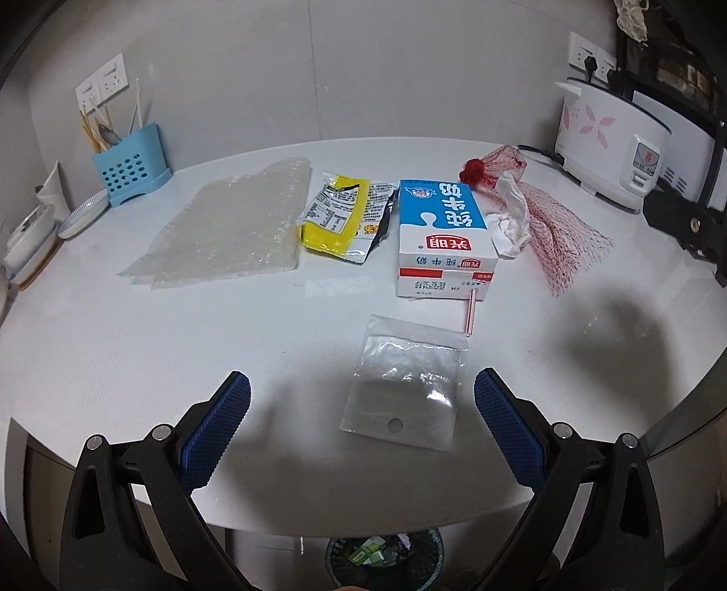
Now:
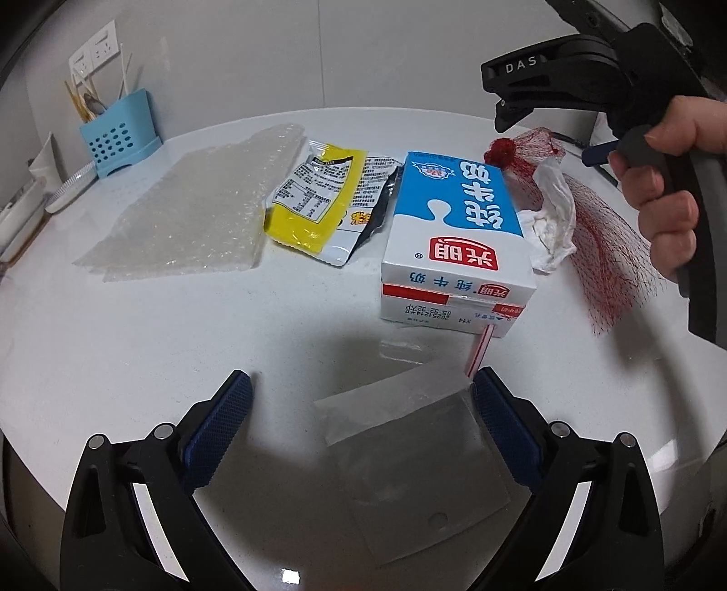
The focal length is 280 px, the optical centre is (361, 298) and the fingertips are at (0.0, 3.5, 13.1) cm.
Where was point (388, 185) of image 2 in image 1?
[388, 204]
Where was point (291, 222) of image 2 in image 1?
[319, 235]
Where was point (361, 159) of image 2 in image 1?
[366, 186]
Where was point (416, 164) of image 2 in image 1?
[408, 189]
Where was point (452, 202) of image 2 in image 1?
[437, 212]
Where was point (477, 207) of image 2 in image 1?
[454, 214]
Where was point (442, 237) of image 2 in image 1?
[433, 235]
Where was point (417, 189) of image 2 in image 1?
[411, 206]
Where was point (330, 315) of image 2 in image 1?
[360, 297]
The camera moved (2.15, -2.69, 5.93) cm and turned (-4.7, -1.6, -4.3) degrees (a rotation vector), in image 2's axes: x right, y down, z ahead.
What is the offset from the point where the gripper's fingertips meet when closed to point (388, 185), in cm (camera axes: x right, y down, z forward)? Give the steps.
In image 1: (388, 204)
Lens distortion: too large to triangulate
Depth by eye ≈ 16.9 cm
Right of the camera ≈ 1.7 cm
Down from the camera ≈ -7.2 cm
From the fingertips = (right, down, depth) - fingertips = (1.7, -7.2, 16.9) - (0.0, 3.5, 13.1) = (1.7, -10.7, 3.8) cm
If I closed now, would that point be between the fingertips? no
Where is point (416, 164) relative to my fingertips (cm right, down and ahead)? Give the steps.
In image 1: (408, 189)
Lens distortion: too large to triangulate
Depth by eye ≈ 15.2 cm
Right of the camera ≈ 3.3 cm
Down from the camera ≈ -8.0 cm
From the fingertips = (right, down, depth) - fingertips = (3.3, -8.0, 15.2) - (0.0, 3.5, 13.1) = (3.3, -11.5, 2.1) cm
If I closed now, would that point be between the fingertips? no
